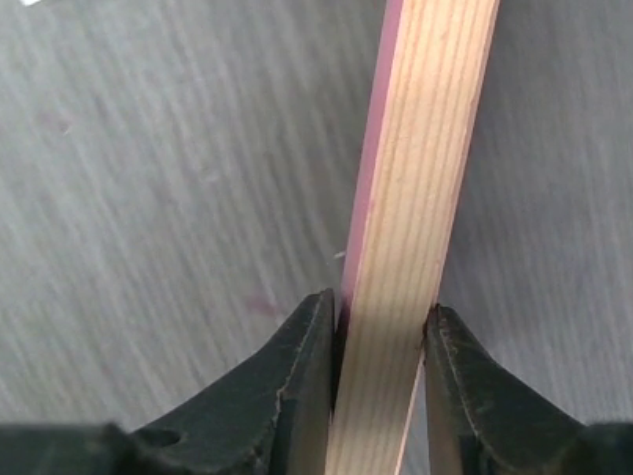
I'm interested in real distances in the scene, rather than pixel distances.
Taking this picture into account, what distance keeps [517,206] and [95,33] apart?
0.100 m

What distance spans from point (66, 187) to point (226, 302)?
0.144ft

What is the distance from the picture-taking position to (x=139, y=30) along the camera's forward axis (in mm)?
144

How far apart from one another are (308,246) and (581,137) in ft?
0.225

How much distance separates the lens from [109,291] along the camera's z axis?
165mm

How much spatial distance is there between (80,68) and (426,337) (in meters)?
0.090

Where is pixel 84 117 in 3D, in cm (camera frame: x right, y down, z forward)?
(-4.9, -2.6, 15.0)

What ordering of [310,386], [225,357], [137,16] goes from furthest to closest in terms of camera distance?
1. [225,357]
2. [137,16]
3. [310,386]

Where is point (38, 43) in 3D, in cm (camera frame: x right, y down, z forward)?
(-5.6, -3.9, 14.5)

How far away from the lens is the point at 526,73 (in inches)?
5.78

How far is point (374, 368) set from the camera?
13.4 cm

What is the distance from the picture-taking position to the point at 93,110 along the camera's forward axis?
0.150m

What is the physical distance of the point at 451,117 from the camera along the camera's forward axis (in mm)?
116

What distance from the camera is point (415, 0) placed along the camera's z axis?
4.22 inches

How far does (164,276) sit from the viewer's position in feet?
0.536

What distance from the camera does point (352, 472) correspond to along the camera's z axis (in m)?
0.143

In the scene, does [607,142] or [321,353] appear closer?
[321,353]

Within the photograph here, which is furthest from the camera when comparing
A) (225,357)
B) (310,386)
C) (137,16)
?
(225,357)

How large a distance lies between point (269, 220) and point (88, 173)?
40 millimetres

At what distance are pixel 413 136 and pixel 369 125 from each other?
13 millimetres

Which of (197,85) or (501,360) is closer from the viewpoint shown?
(197,85)

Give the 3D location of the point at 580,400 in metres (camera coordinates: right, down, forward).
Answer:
(0.072, 0.044, 0.178)

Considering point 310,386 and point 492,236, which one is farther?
point 492,236
